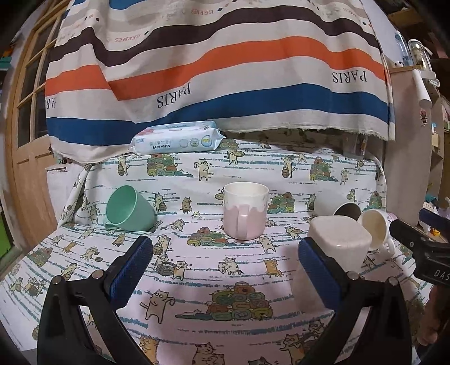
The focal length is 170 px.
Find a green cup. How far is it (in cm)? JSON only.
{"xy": [124, 204], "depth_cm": 33.9}
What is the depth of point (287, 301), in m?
0.169
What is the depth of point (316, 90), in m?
0.315
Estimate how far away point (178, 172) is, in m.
0.375
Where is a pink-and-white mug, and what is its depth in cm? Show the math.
Pixel: (246, 199)
Edge pixels: (224, 210), (266, 211)
Size in the image = sqrt((266 - 224)^2 + (211 - 210)^2) = 42 px
Real size: about 7.4 cm
Depth = focal length * real size / size in the image = 170 * 7.4 / 42 = 30.0 cm
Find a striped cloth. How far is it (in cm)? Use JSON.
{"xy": [130, 66], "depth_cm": 30.5}
